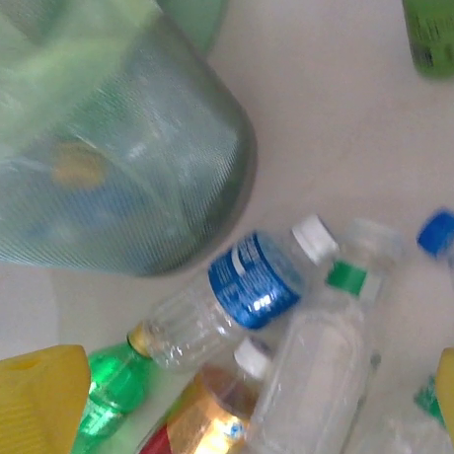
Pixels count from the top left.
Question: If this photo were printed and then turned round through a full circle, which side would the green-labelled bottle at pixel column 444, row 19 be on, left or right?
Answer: Right

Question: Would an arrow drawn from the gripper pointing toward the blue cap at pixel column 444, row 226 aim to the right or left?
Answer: Right

